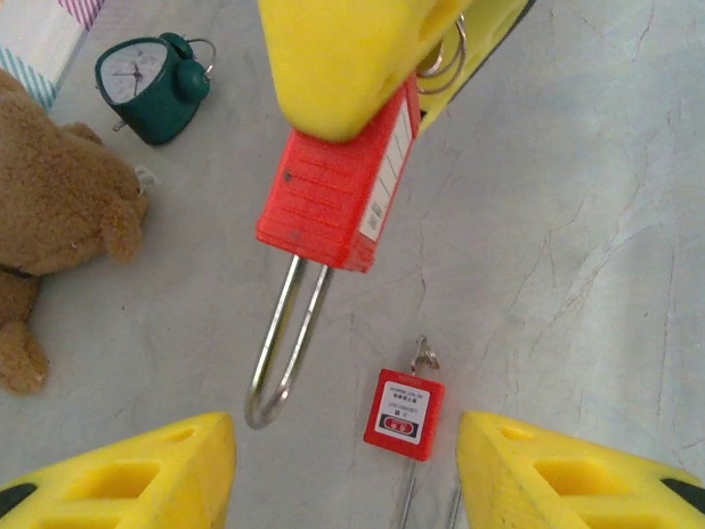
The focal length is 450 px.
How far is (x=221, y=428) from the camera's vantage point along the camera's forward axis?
0.273 feet

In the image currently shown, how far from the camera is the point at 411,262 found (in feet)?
1.038

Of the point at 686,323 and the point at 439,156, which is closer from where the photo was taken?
the point at 686,323

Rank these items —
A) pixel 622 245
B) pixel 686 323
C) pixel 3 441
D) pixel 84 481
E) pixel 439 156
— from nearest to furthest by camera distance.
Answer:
pixel 84 481 → pixel 686 323 → pixel 622 245 → pixel 439 156 → pixel 3 441

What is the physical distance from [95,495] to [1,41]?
58.8cm

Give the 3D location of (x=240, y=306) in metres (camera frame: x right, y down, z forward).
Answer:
(-0.087, 0.032, 0.343)

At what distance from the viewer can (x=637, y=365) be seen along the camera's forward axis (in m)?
0.256

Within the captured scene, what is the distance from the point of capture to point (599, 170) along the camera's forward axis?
0.986ft

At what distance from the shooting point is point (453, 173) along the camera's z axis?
0.331 metres

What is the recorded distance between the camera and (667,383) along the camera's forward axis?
0.815 feet

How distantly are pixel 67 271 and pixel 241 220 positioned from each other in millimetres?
182

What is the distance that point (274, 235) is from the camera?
90 mm

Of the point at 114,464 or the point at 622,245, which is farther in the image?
the point at 622,245

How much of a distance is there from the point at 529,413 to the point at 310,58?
0.248 meters

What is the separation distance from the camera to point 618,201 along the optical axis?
0.290m

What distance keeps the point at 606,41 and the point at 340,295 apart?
10.67 inches

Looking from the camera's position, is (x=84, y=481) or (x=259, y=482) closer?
(x=84, y=481)

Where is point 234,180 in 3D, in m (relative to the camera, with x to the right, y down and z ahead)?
(-0.103, -0.073, 0.389)

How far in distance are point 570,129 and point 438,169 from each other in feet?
0.310

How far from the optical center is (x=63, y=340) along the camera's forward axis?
1.252ft

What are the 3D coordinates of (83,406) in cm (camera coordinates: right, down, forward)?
(-21.7, 11.5, 35.2)

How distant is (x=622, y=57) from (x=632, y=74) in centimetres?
1.7

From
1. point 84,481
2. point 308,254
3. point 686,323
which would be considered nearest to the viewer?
point 84,481
